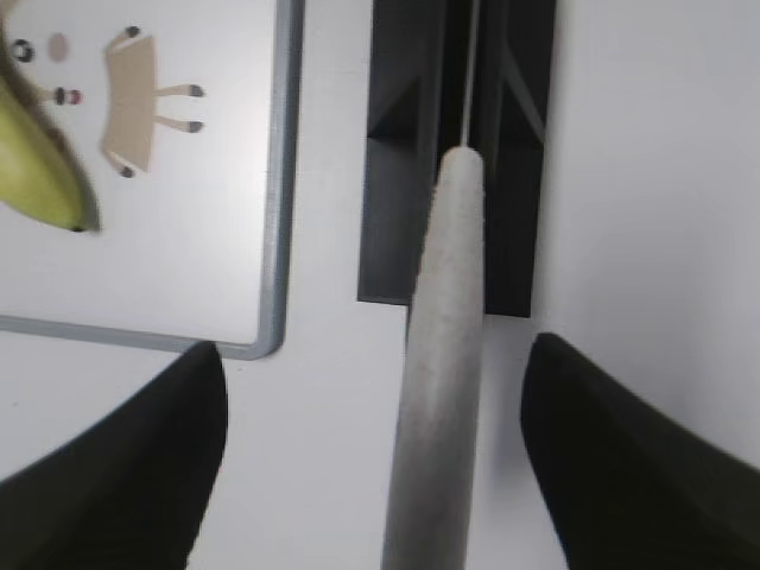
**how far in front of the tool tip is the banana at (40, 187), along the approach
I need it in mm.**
~144 mm

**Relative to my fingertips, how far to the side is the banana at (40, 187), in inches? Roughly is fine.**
left 5 in

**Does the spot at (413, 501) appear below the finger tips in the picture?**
yes

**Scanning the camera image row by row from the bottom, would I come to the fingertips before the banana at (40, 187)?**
yes

